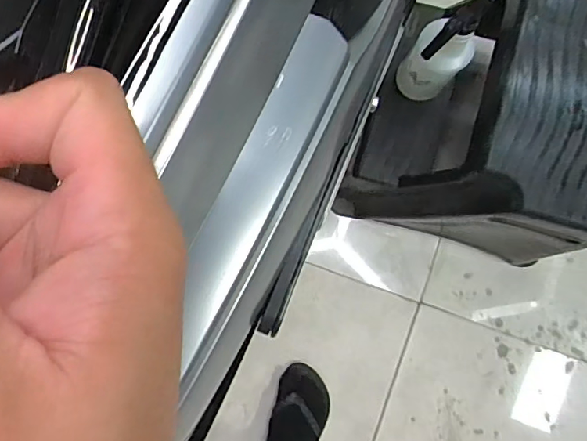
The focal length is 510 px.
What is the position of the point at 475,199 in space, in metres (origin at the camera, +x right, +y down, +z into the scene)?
(0.277, -0.034, 0.826)

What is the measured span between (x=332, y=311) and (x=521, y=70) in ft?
1.859

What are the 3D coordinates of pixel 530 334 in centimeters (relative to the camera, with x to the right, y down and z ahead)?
(46.1, 22.4, 107.2)

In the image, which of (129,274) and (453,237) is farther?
(453,237)

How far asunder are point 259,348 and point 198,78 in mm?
950

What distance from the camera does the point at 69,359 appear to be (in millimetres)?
87

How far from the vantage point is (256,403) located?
1072mm

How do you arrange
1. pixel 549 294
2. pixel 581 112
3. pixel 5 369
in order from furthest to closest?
pixel 549 294 > pixel 581 112 > pixel 5 369

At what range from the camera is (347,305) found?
107.6 cm

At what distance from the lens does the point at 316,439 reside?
1.050 m

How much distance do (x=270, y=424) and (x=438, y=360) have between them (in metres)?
0.367

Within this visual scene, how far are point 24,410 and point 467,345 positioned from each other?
1094mm

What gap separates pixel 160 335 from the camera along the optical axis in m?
0.103

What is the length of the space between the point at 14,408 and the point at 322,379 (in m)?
1.041

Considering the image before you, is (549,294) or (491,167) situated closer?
(491,167)

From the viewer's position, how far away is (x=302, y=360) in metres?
1.075

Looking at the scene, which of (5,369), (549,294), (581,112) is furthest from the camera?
(549,294)

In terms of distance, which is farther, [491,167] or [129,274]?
[491,167]

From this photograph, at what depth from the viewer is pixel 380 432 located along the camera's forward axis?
1074 mm

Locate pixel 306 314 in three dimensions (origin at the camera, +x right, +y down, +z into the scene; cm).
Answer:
(2.2, 19.4, 107.3)

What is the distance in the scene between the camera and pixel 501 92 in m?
0.755

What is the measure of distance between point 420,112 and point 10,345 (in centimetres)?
89.7

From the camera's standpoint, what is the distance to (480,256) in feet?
3.573
